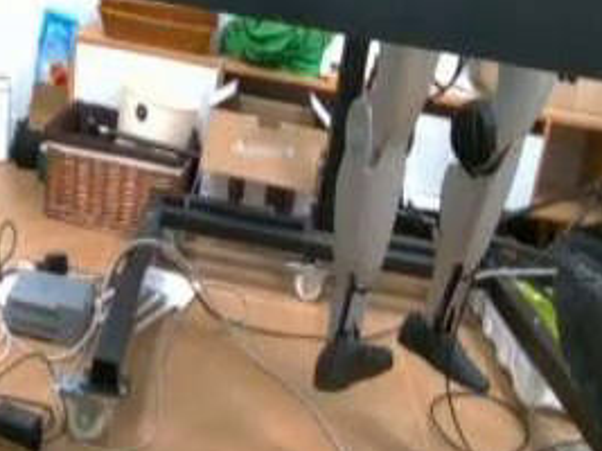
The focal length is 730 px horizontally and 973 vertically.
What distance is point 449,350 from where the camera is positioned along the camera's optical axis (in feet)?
4.727

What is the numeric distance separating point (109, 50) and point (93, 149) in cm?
34.1

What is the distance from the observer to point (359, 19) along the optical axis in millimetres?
258

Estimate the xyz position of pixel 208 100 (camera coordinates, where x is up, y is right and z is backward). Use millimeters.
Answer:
(297, -294, -2305)

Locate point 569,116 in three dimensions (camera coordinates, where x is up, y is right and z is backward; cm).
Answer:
(25.5, 82.9, -249.2)

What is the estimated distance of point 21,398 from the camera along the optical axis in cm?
137.2

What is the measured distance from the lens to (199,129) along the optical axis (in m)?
2.231

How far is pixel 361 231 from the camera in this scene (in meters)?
1.245

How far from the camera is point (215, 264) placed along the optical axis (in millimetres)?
2095

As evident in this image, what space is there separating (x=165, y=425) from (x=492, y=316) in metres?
0.997

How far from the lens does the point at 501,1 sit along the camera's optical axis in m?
0.254

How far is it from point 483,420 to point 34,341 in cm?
102.9

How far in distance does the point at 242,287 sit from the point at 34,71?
1136 mm

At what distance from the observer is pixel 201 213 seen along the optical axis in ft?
6.538

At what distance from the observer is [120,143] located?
2162mm

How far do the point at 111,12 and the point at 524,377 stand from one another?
1.444 m

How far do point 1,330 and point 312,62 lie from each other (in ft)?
4.034

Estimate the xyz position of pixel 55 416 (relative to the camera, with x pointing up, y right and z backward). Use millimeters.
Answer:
(-279, -478, -1360)
